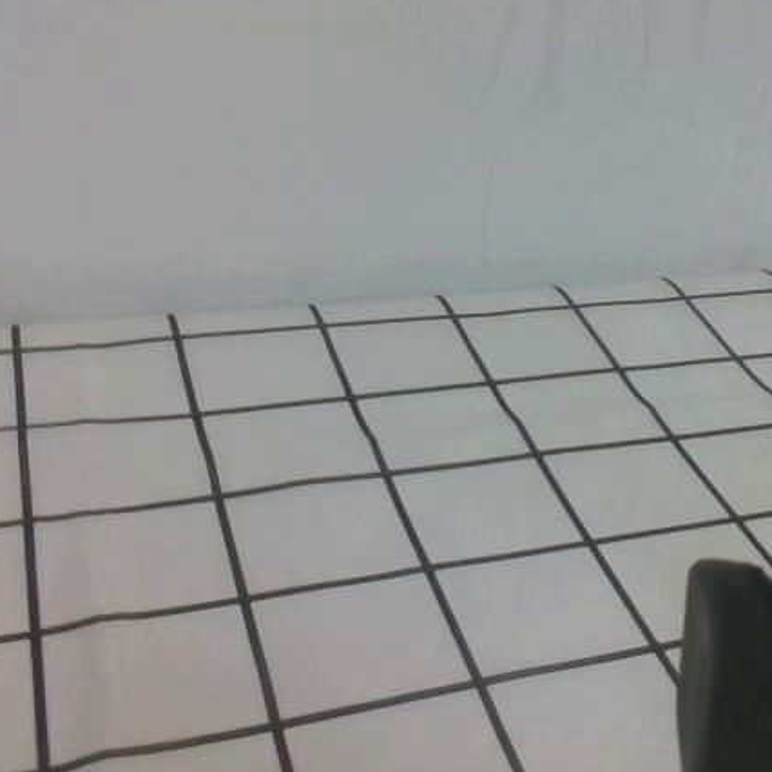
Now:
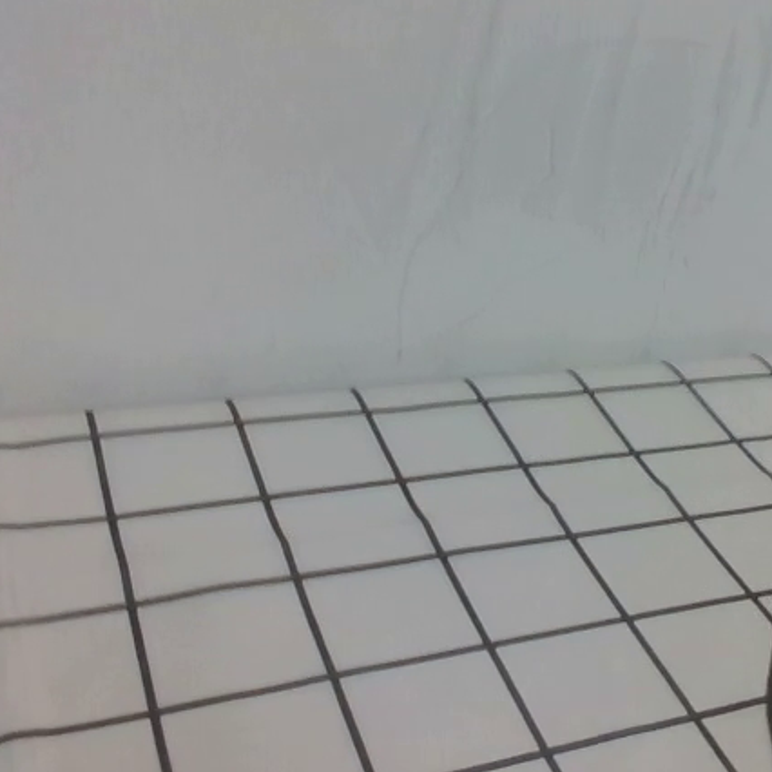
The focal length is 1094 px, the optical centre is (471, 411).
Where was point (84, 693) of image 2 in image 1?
[172, 579]
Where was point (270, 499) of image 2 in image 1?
[357, 399]
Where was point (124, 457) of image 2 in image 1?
[206, 358]
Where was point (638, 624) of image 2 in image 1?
[749, 524]
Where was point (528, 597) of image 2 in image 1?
[629, 496]
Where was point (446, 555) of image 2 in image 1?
[542, 455]
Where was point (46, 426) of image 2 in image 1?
[127, 328]
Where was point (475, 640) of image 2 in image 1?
[575, 537]
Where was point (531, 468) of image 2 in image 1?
[628, 372]
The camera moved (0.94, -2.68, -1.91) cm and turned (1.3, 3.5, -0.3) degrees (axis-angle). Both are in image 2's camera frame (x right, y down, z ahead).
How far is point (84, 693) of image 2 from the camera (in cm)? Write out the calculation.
Match in image 1: (172, 579)
Lens distortion: small
Corrected for the turn = (172, 579) rotated by (-1.3, -3.5, 0.3) degrees = (97, 606)
Disparity in y = 606 - 693 = -87 px
Pixels from centre = 606 - 411 = 195 px
Depth = (focal length × move down - pixels from centre × move ahead) / disparity = (1094 × (-2.68) - 195 × (-1.91)) / (-87) = (-2931.92 - (-372.45)) / (-87) = -2559.47 / (-87) = 29.4 cm
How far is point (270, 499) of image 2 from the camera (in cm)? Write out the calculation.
Match in image 1: (357, 399)
Lens distortion: small
Corrected for the turn = (357, 399) rotated by (-1.3, -3.5, 0.3) degrees = (289, 423)
Disparity in y = 423 - 499 = -76 px
Pixels from centre = 423 - 411 = 12 px
Depth = (focal length × move down - pixels from centre × move ahead) / disparity = (1094 × (-2.68) - 12 × (-1.91)) / (-76) = (-2931.92 - (-22.92)) / (-76) = -2909 / (-76) = 38.3 cm
